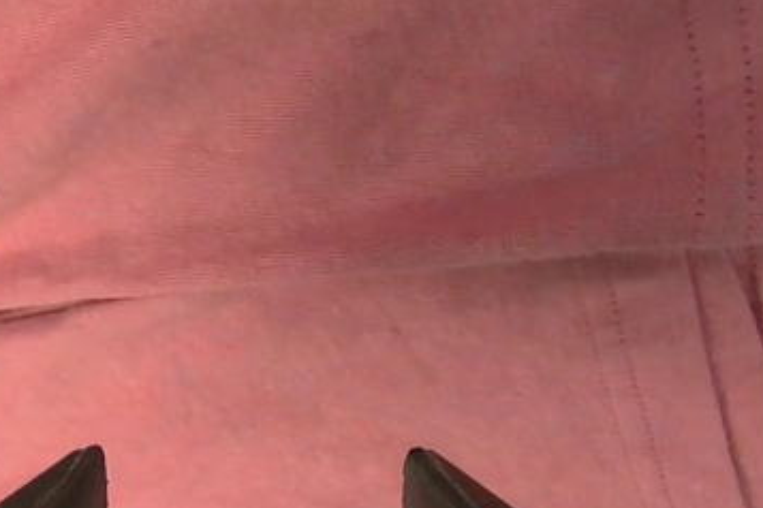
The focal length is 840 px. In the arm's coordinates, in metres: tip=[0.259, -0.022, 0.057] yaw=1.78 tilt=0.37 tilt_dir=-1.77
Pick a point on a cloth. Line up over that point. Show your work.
Cloth: at (259, 169)
Going straight down, the gripper lands at: (331, 303)
Gap right in the picture ≈ -0.016 m
Gap up in the picture ≈ 0.030 m
Picture right, in the arm's axes = (cos(yaw), sin(yaw)) = (cos(1.78), sin(1.78)) = (-0.208, 0.978)
Picture up, in the arm's axes = (-sin(yaw), cos(yaw)) = (-0.978, -0.208)
Move = gap right × picture right + gap up × picture up = -0.016 × (-0.208, 0.978) + 0.030 × (-0.978, -0.208) = (-0.026, -0.022) m
New position = tip + move = (0.259, -0.022) + (-0.026, -0.022) = (0.233, -0.044) m
Length of the move = √((-0.026)² + (-0.022)²) = 0.034 m
Lined up already (within 0.02 m)? 0.034 ≥ 0.02, so no
